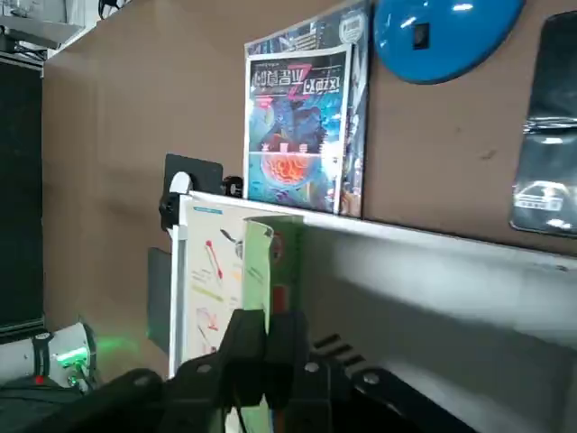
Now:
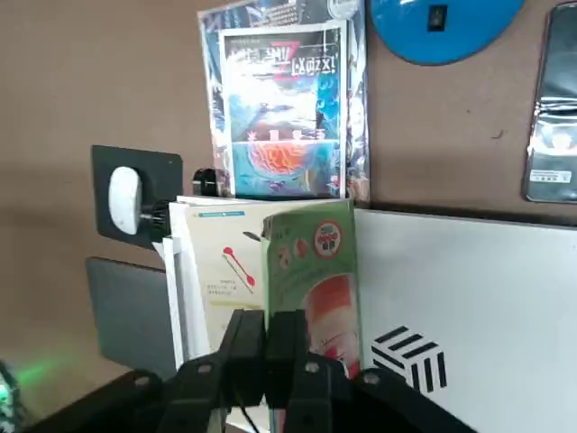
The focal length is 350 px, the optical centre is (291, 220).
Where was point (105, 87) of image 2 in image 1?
[180, 107]
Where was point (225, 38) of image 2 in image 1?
[251, 62]
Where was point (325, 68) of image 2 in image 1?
[332, 87]
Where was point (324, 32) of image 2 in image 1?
[331, 55]
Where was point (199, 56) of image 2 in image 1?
[244, 80]
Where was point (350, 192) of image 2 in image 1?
[344, 206]
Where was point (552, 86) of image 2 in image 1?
[542, 104]
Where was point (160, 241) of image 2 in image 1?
[171, 227]
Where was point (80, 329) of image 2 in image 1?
[138, 310]
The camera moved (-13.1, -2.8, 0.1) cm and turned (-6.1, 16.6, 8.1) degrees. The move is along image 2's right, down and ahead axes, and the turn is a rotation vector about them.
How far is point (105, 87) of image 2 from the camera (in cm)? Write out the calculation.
Match in image 1: (180, 107)
Lens distortion: small
With the camera's turn undone = (180, 107) rotated by (6.1, -16.6, -8.1) degrees = (23, 70)
Disparity in x = 23 - 105 = -82 px
Pixels from centre = 23 - 291 = -268 px
Depth = (focal length * move right - pixels from centre * move ahead) / disparity = (350 * (-13.1) - (-268) * 0.1) / (-82) = (-4585 - (-26.8)) / (-82) = -4558.2 / (-82) = 55.6 cm
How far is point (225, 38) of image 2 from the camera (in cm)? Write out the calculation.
Match in image 1: (251, 62)
Lens distortion: small
With the camera's turn undone = (251, 62) rotated by (6.1, -16.6, -8.1) degrees = (107, 13)
Disparity in x = 107 - 225 = -118 px
Pixels from centre = 107 - 291 = -184 px
Depth = (focal length * move right - pixels from centre * move ahead) / disparity = (350 * (-13.1) - (-184) * 0.1) / (-118) = (-4585 - (-18.4)) / (-118) = -4566.6 / (-118) = 38.7 cm
